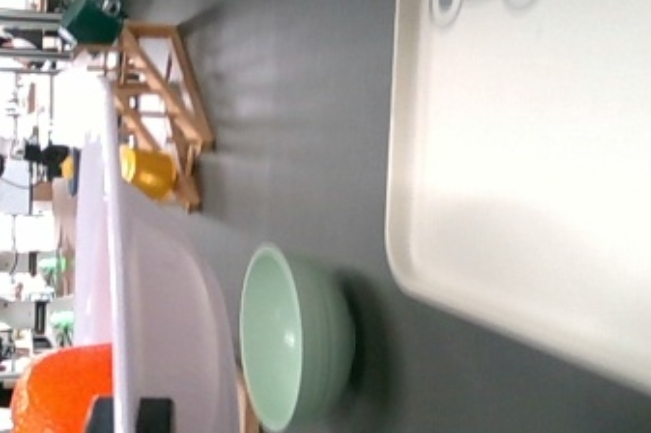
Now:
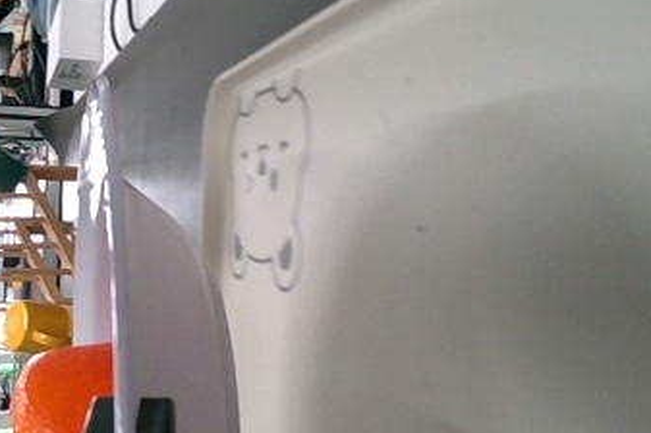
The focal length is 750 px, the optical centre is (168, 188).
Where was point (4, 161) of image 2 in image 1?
[100, 17]
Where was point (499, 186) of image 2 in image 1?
out of view
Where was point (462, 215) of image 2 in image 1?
out of view
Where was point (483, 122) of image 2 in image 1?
out of view
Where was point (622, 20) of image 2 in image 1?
out of view
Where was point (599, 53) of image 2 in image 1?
out of view
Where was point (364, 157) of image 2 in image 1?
out of view
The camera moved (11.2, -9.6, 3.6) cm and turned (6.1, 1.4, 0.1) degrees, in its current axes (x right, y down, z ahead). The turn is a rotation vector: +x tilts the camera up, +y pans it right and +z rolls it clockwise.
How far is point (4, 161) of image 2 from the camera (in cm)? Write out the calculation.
Match in image 1: (100, 17)
Lens distortion: small
Without the rotation = (100, 17) rotated by (-6.1, -1.4, -0.1) degrees = (83, 99)
Shift in x = 83 - 4 = 79 px
Pixels from centre = 83 - 168 = -85 px
Depth = (focal length * move right - pixels from centre * move ahead) / shift = (750 * 11.2 - (-85) * 3.6) / 79 = (8400 - (-306)) / 79 = 8706 / 79 = 110.2 cm
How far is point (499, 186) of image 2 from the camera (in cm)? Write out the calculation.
Match in image 1: out of view, so can't triangulate
Depth ~ 20.0 cm
